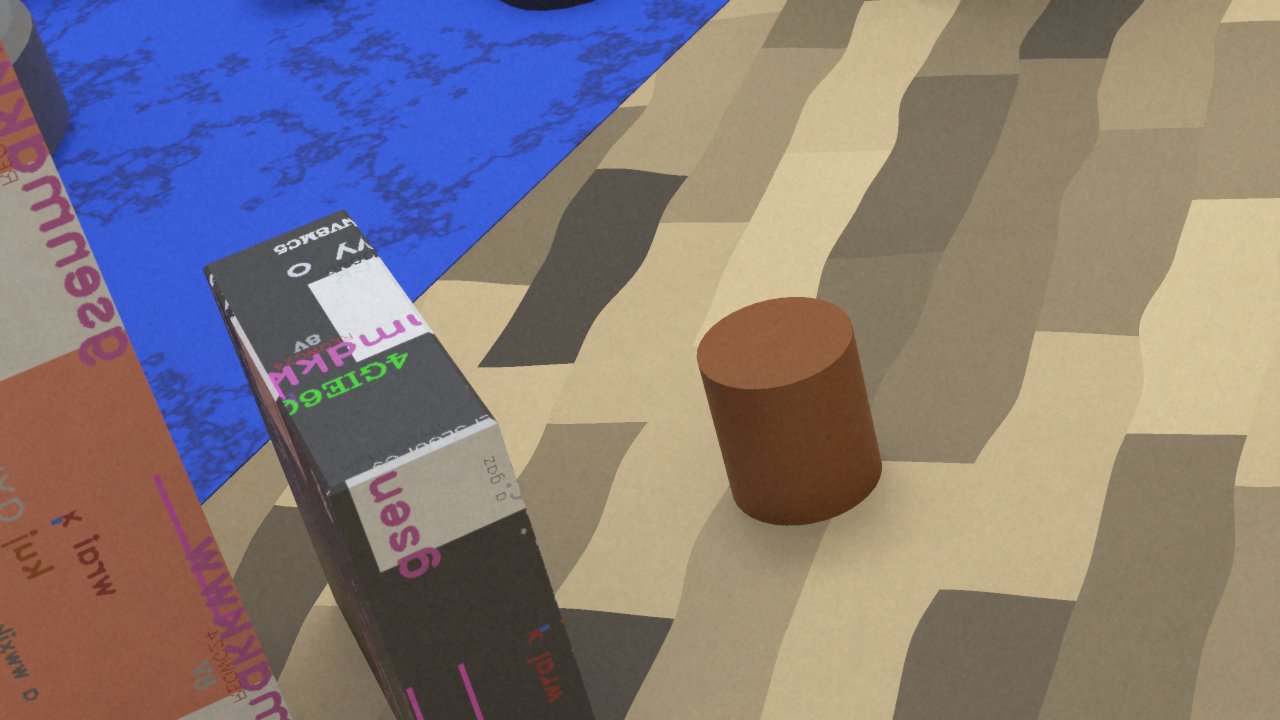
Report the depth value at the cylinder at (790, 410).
15.0 inches
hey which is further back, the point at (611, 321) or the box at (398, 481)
The point at (611, 321)
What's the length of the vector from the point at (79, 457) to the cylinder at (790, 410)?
4.9 inches
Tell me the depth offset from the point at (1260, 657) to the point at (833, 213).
5.4 inches
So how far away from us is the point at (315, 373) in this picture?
13.0 inches
